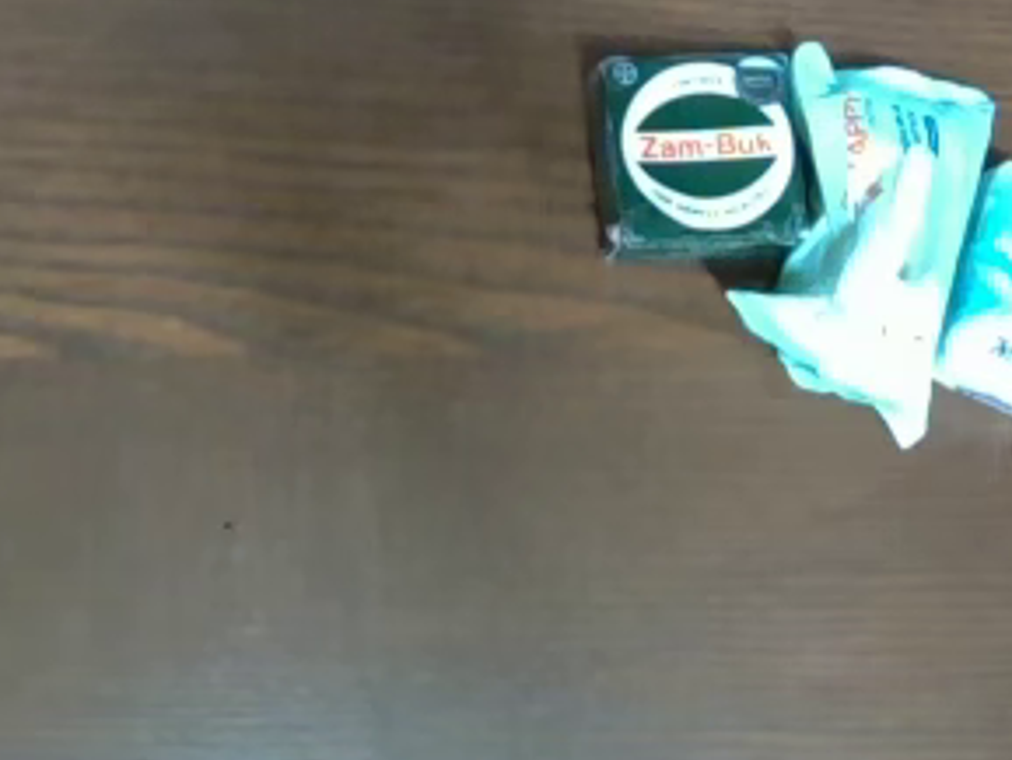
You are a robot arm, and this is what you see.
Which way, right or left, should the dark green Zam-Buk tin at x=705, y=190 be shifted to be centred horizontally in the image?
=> Left.
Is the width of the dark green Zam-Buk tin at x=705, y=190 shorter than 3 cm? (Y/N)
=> N.
